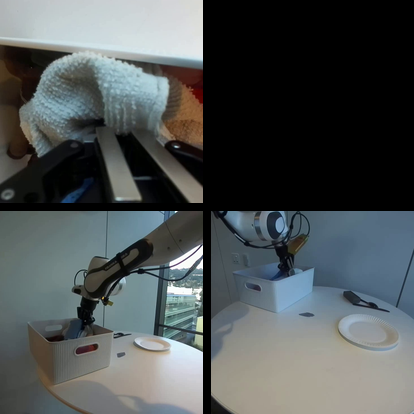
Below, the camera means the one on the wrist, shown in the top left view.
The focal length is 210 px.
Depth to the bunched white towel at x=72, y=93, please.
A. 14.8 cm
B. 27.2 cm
A
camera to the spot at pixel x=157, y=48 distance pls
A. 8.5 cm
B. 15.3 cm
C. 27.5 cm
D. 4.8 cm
C
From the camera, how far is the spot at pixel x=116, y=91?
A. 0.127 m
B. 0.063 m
A
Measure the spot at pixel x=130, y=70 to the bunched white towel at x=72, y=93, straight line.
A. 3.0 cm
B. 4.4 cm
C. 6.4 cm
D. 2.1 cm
B
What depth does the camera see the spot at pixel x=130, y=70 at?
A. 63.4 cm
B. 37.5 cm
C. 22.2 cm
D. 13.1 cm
D
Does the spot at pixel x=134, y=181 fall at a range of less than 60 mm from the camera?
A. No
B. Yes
A
